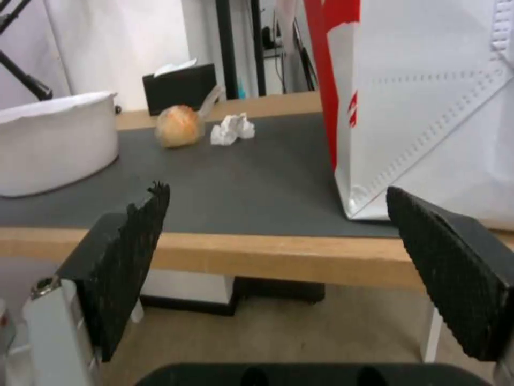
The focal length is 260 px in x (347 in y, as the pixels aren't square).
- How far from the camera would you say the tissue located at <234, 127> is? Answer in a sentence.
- The tissue located at <234, 127> lies at roughly 49.2 centimeters from the camera.
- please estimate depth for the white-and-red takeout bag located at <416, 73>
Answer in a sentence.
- In this image, the depth of the white-and-red takeout bag located at <416, 73> is roughly 19.9 centimeters.
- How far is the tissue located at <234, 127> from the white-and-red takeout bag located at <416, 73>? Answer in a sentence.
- Measured in 3D, the distance from the tissue located at <234, 127> to the white-and-red takeout bag located at <416, 73> is 33.8 centimeters.
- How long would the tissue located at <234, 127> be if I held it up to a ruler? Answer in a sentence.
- The maximum extent of the tissue located at <234, 127> is roughly 8.4 centimeters.
